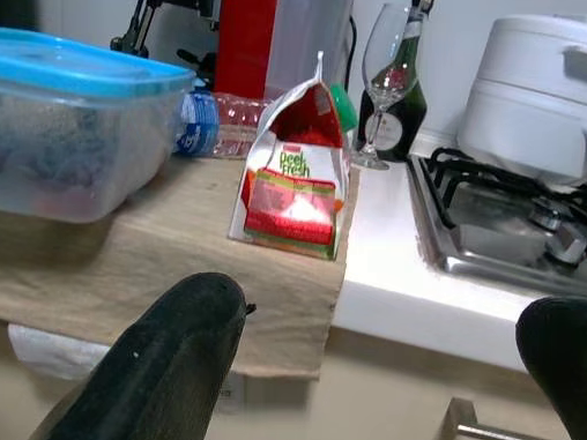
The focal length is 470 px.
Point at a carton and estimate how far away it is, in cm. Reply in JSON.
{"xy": [292, 180], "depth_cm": 27.6}
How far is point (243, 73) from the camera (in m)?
0.558
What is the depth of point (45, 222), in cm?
26.7
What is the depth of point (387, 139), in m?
0.661
